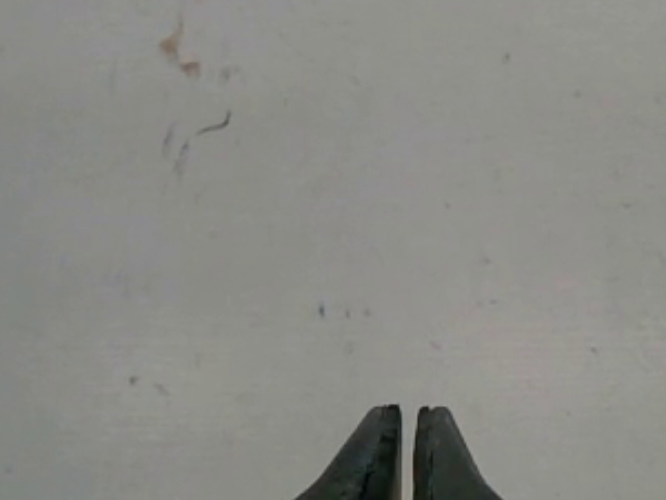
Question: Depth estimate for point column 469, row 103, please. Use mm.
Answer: 367

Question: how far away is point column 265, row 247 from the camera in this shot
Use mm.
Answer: 358

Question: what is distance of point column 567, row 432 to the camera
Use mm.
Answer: 331

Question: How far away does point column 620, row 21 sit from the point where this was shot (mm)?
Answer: 371

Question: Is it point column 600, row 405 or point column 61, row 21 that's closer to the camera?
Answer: point column 600, row 405

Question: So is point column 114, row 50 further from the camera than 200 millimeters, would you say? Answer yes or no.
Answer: Yes.

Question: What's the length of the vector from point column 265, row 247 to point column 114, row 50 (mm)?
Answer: 109

